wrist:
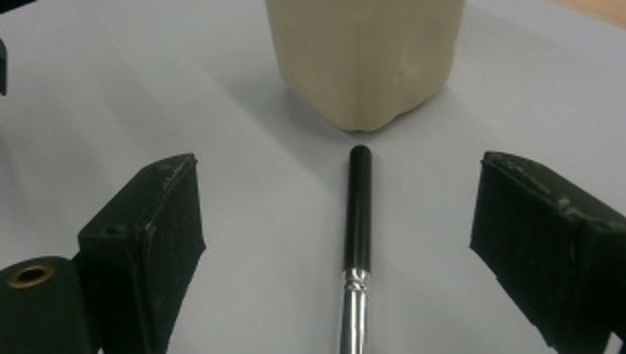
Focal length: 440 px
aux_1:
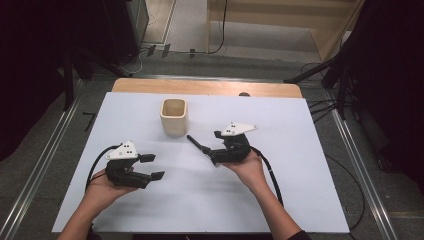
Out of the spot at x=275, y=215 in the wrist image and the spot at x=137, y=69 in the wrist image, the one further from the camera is the spot at x=137, y=69 in the wrist image.
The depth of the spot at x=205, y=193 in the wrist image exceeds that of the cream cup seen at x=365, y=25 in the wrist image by 39 millimeters.
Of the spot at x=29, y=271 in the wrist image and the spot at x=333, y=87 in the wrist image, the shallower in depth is the spot at x=29, y=271 in the wrist image.
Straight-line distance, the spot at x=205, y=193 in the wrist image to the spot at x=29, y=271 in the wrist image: 158 millimeters.
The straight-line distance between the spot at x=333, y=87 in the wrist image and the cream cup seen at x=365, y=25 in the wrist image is 42 millimeters.
